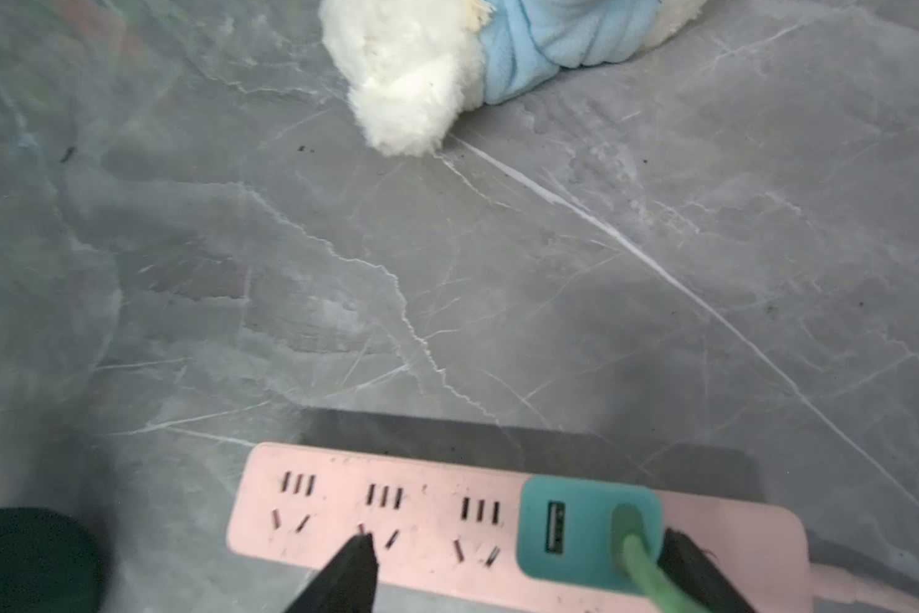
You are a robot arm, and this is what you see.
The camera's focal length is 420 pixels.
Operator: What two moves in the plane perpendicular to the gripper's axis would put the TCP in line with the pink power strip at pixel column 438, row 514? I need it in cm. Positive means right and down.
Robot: -2.7, 4.7
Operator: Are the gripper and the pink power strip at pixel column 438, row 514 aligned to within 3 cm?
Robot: No.
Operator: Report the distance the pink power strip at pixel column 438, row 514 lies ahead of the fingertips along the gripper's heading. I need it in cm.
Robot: 5.0
